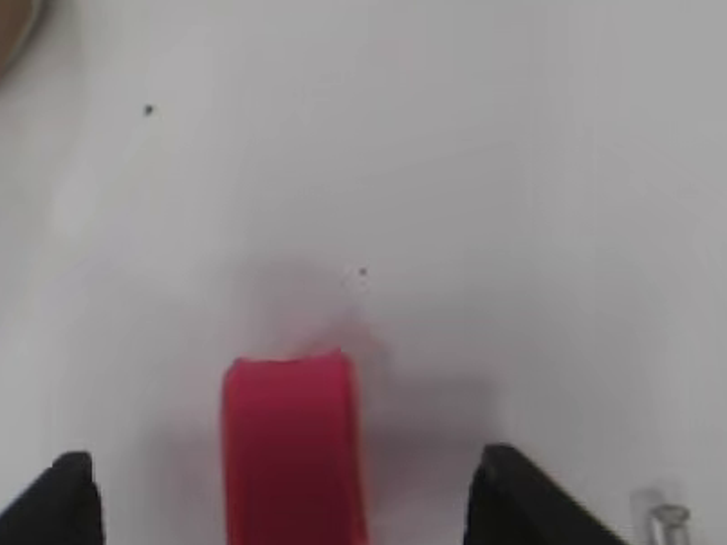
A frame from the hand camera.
> In the end effector's frame, what is the left/right and up/down move toward the red pencil sharpener?
0.2 centimetres right, then 0.5 centimetres down
> Please report the distance between the lens and the red pencil sharpener.
12.0 centimetres
